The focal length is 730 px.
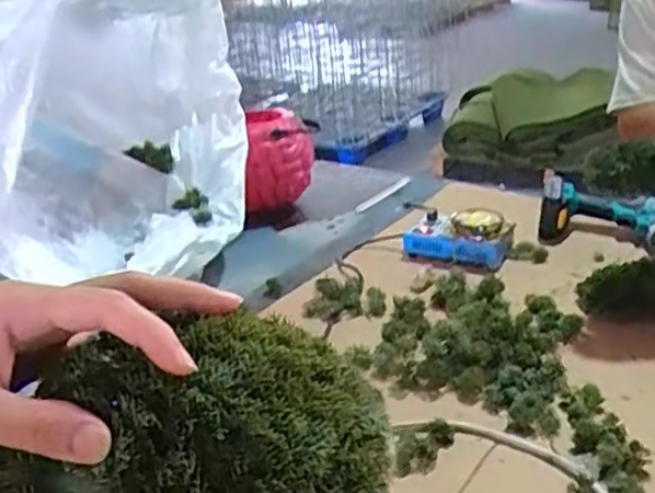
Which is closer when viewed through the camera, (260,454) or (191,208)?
(260,454)

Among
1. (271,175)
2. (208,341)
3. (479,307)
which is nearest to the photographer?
(208,341)

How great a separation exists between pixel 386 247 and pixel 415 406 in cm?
39.9

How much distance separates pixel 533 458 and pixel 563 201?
557mm

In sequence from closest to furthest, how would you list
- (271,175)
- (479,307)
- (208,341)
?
(208,341), (479,307), (271,175)

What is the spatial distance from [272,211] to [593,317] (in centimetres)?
63.6

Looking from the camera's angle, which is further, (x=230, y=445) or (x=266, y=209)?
(x=266, y=209)

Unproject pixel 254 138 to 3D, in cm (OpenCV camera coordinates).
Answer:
(-12.7, -18.8, 128.1)

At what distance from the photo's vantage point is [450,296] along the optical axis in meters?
1.005

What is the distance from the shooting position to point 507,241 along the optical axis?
44.10 inches

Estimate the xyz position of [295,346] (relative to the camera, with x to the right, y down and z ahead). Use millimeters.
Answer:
(-15, 46, 339)

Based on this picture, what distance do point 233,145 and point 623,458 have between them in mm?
689

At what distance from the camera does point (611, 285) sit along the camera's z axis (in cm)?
95.1

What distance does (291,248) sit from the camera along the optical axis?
1.318 metres

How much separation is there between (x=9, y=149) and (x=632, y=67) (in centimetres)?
99.9

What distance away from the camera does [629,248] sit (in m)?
1.158

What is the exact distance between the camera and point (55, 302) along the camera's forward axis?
1.060 ft

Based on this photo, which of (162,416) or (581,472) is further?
(581,472)

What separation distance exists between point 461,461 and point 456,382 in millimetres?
122

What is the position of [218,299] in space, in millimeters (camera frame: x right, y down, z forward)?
(-53, 26, 358)

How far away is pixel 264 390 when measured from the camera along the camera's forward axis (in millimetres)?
319

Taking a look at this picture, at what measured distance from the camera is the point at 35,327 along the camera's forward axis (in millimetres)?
319

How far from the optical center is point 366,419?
35.1 centimetres
